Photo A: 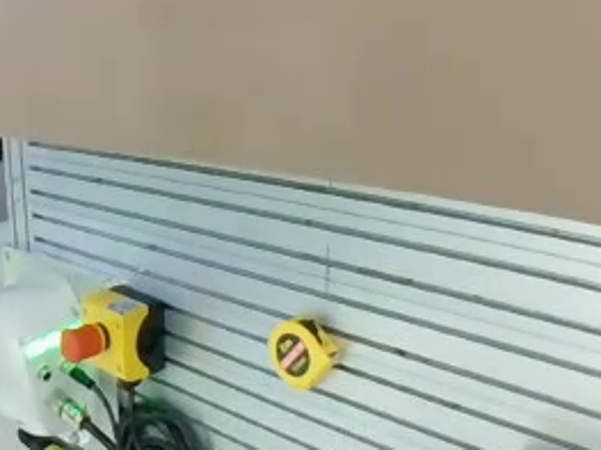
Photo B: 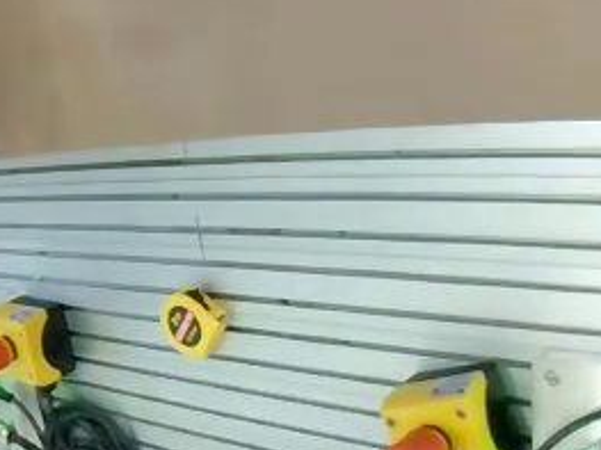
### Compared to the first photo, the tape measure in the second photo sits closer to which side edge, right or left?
Left.

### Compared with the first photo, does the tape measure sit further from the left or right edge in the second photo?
Right.

